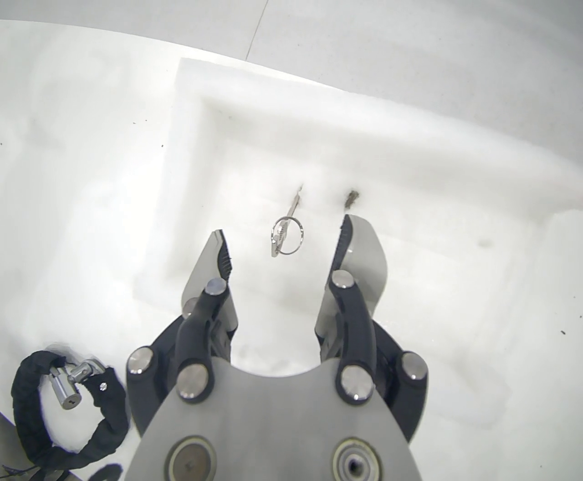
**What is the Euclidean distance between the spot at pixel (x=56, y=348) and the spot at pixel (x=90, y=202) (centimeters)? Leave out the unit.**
19.4

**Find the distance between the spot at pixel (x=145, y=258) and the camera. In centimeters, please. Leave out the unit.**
20.2

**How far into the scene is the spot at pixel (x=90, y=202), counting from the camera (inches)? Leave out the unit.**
8.2

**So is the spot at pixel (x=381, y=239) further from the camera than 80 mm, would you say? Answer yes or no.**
Yes.

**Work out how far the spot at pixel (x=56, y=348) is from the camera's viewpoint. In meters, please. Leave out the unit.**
0.243

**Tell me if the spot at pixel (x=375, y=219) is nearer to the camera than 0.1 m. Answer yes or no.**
No.

